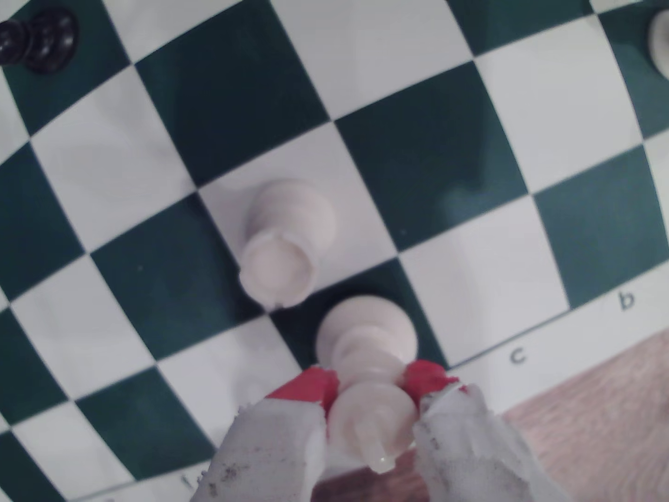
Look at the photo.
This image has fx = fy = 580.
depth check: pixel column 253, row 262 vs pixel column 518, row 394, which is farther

pixel column 518, row 394

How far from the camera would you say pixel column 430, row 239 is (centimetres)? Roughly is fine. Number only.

14

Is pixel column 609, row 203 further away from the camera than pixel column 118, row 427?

no

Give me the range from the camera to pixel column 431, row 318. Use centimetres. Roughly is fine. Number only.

14

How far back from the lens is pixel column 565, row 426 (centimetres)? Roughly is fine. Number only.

16

